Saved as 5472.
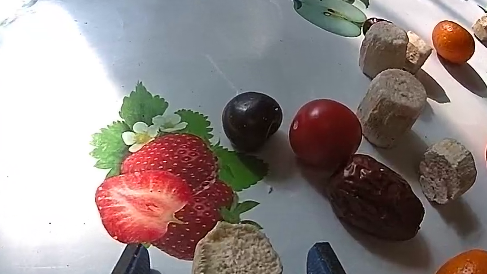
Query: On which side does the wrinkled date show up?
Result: right
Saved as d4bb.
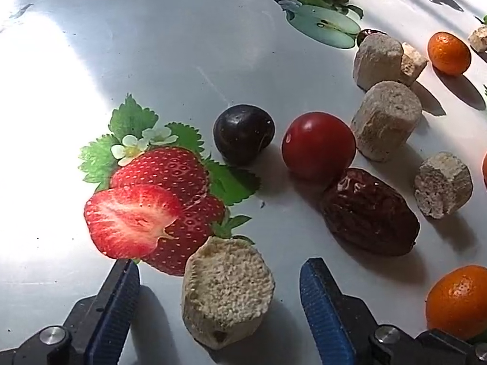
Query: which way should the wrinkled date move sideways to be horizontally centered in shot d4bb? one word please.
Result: left
